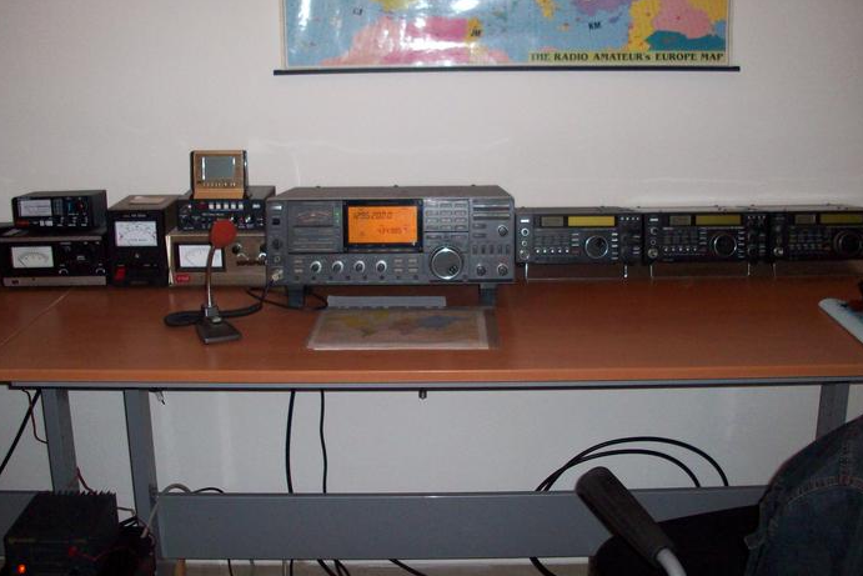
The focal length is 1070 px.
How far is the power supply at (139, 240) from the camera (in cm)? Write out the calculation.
Edge pixels: (143, 195), (143, 285)
Actual size parallel to the image plane ≈ 17.6 cm
Apparent size = 285 − 195 = 90 px
Distance from the camera = focal length × actual size ÷ apparent size = 1070 × 17.6 ÷ 90 = 209.2 cm
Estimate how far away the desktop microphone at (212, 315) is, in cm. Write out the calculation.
Edge pixels: (213, 223), (219, 343)
Actual size parallel to the image plane ≈ 19.2 cm
Apparent size = √((219 − 213)² + (343 − 223)²) = 120 px
Distance from the camera = focal length × actual size ÷ apparent size = 1070 × 19.2 ÷ 120 = 171.2 cm
